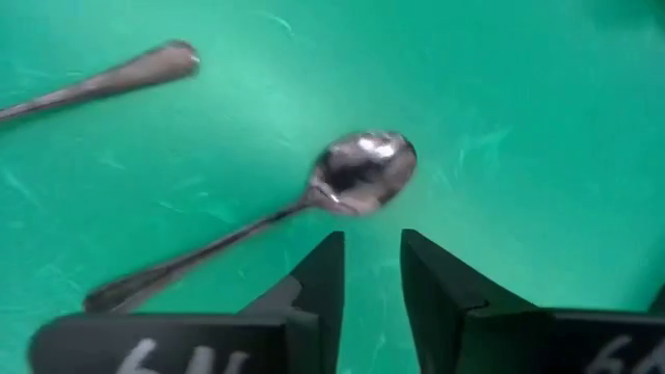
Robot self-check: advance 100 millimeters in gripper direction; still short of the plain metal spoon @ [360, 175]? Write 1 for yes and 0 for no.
0

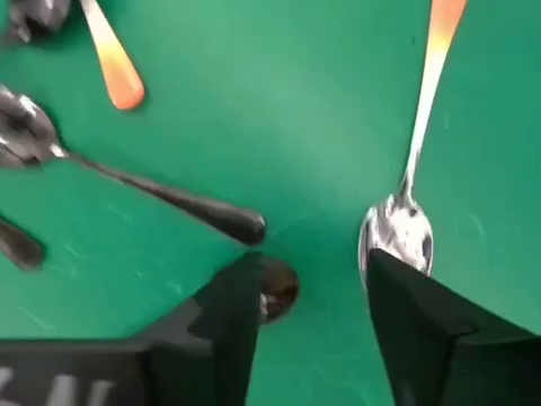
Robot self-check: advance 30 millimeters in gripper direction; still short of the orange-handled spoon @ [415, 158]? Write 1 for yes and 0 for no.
1

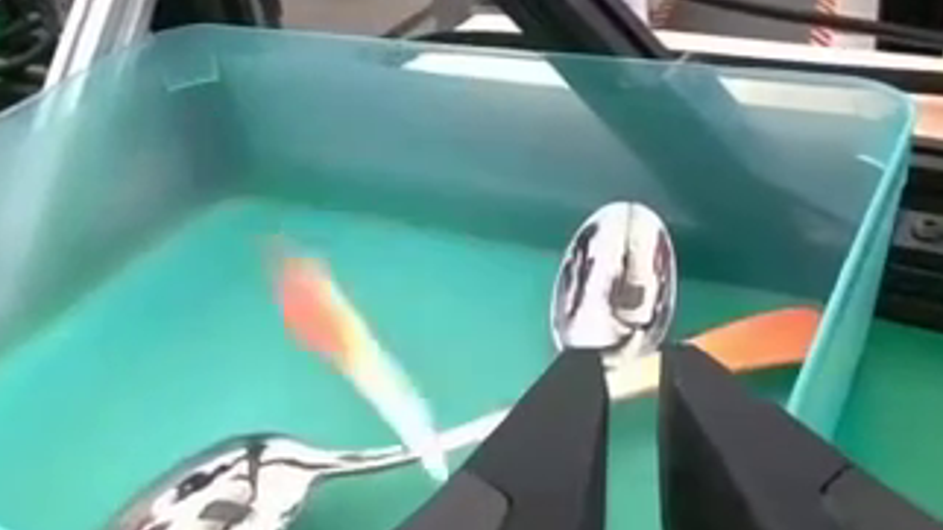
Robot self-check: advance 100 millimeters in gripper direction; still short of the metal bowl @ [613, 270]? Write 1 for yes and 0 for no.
1

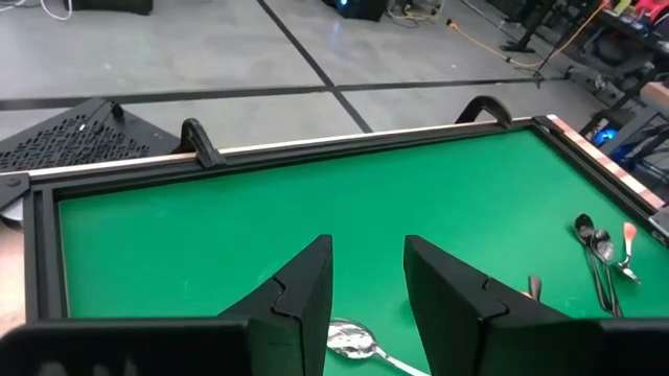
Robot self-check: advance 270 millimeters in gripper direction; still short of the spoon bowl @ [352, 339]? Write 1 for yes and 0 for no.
0

